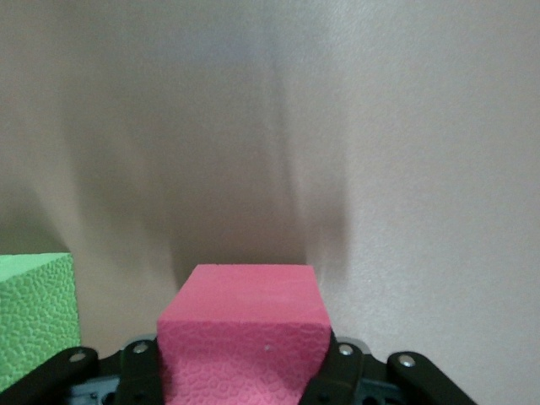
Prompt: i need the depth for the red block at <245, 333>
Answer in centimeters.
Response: 11.3 cm.

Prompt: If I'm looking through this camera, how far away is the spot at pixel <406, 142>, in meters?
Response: That's 0.161 m.

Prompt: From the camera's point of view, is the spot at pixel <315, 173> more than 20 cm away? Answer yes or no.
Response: no

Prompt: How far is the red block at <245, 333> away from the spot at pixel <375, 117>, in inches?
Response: approx 4.6 in

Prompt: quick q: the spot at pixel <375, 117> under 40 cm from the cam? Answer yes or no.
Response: yes

